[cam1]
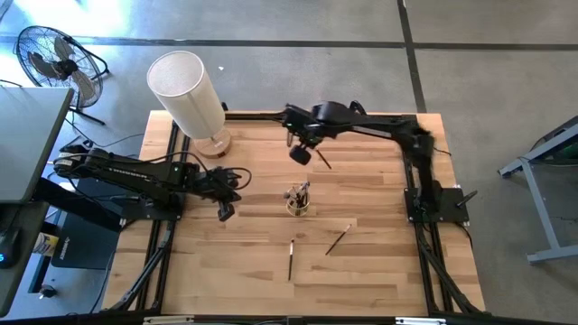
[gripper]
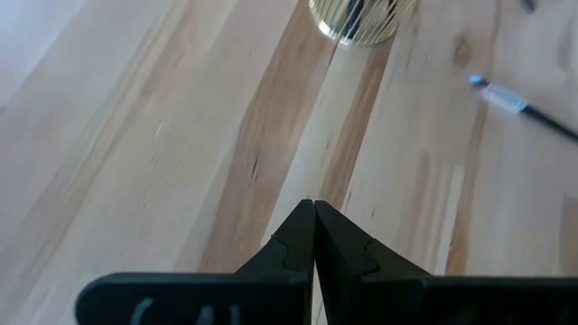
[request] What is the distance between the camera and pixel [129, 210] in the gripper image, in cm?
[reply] Approx. 17.9cm
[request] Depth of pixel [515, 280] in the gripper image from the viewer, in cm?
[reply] Approx. 3.6cm
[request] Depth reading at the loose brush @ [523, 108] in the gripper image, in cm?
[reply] Approx. 25.8cm
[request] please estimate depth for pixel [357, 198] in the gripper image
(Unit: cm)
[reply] Approx. 21.0cm
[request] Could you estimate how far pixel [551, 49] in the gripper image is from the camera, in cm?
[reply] Approx. 28.6cm
